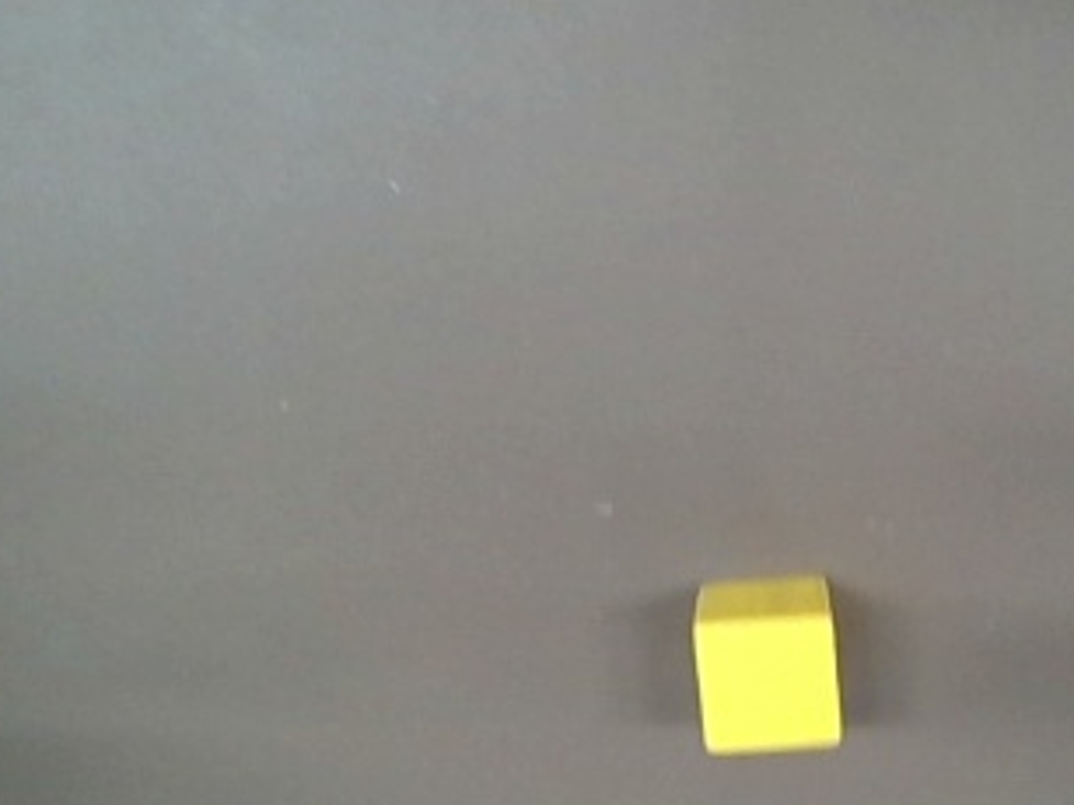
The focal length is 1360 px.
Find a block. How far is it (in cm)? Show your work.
Pixel: (767, 663)
Endpoints: (762, 580), (773, 755)
Size in the image = √((773 − 762)² + (755 − 580)²) = 175 px
True size ≈ 6.5 cm
Depth = focal length × true size ÷ size in the image = 1360 × 6.5 ÷ 175 = 50.5 cm
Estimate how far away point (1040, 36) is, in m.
0.469
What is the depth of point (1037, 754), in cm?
53.1
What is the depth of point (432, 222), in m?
0.503
